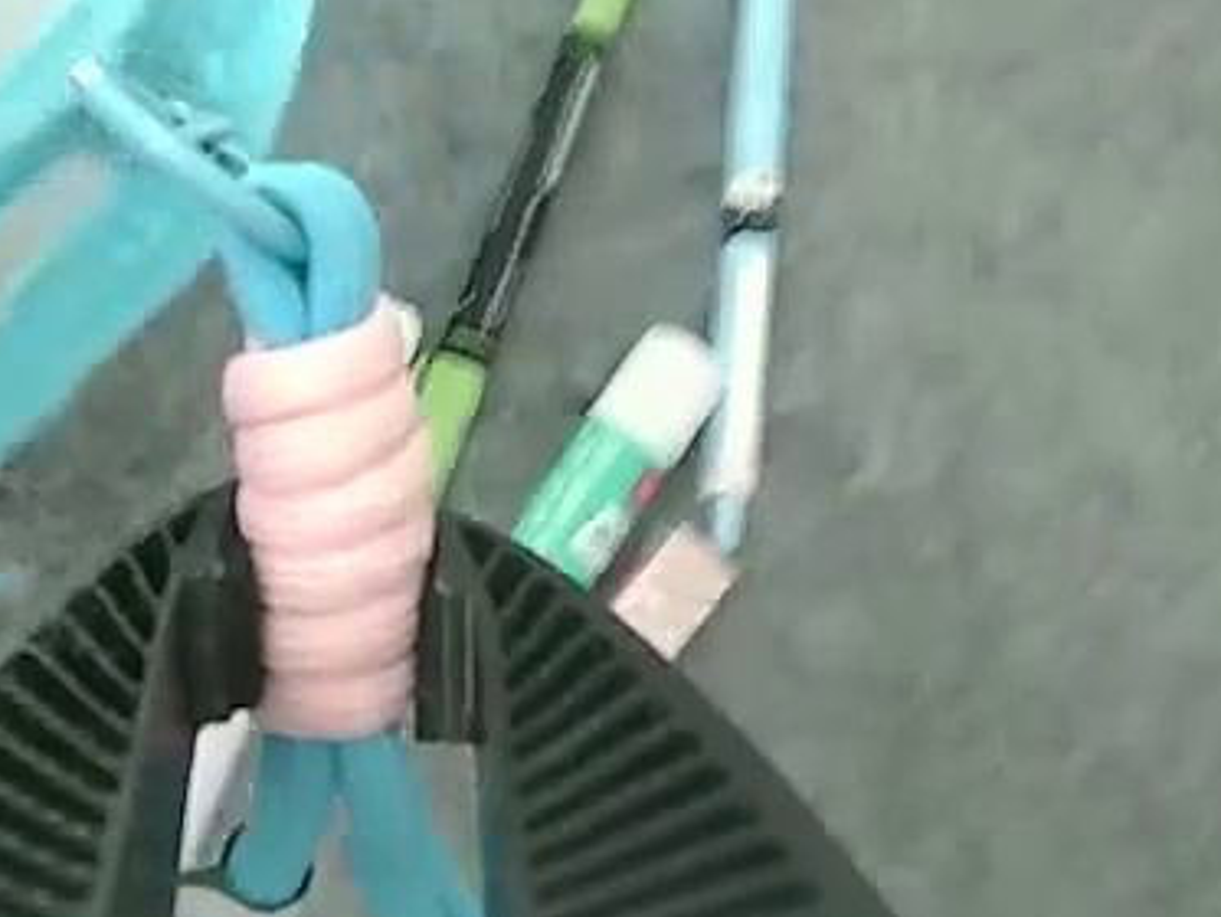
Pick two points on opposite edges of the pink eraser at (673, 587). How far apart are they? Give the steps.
Actual size ≈ 1.7 cm
Endpoints: (645, 559), (705, 619)
Size in the image = √((705 − 645)² + (619 − 559)²) = 85 px
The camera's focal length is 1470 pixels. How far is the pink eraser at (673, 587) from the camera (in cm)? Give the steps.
Distance from the camera = focal length × actual size ÷ size in the image = 1470 × 1.7 ÷ 85 = 29.4 cm
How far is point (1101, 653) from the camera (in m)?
0.316
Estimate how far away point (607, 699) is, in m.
0.109
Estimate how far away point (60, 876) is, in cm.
8.9
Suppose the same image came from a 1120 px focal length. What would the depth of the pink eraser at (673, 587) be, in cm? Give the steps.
Distance from the camera = focal length × actual size ÷ size in the image = 1120 × 1.7 ÷ 85 = 22.4 cm
